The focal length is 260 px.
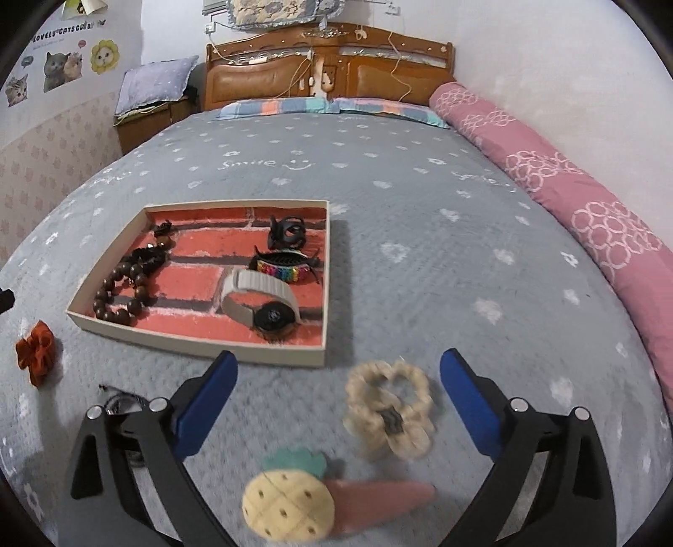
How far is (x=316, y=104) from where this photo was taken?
3.825 feet

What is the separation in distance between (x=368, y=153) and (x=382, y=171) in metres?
0.14

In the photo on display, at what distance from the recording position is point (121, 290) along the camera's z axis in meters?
0.26

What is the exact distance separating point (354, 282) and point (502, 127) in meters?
1.06

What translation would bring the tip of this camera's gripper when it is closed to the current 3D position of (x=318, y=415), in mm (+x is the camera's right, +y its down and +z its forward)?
(-17, 76, 58)

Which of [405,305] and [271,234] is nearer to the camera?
[405,305]

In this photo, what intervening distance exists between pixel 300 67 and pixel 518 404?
1.92 metres

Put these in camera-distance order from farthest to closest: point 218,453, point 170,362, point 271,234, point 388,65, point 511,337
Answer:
point 388,65
point 271,234
point 511,337
point 170,362
point 218,453

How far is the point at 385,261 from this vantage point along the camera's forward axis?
32.3 cm

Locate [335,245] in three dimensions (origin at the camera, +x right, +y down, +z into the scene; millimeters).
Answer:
(-2, -41, 343)

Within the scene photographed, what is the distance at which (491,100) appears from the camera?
98.2 cm

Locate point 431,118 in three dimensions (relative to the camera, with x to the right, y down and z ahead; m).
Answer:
(0.511, -0.859, 1.158)

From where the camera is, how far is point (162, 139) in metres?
0.89

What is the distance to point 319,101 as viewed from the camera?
3.814ft

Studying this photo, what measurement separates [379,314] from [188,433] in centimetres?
22.1

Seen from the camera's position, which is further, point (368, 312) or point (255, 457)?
point (368, 312)

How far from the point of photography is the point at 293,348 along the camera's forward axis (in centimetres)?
19.5

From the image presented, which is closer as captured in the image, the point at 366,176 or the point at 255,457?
the point at 255,457

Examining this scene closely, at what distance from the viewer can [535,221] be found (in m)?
0.45

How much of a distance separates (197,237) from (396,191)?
36.6cm

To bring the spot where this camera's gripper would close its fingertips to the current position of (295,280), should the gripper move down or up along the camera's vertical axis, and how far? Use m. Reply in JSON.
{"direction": "up", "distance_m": 0.031}

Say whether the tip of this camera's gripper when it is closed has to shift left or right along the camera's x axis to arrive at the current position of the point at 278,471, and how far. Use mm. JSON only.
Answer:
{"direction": "left", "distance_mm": 40}

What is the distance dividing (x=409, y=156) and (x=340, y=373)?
2.163 ft

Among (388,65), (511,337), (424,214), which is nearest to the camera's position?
(511,337)

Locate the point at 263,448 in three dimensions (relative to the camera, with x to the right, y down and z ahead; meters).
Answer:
(-0.058, 0.134, 0.163)

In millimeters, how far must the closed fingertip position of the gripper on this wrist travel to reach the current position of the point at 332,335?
116

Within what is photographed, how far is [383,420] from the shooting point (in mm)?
166
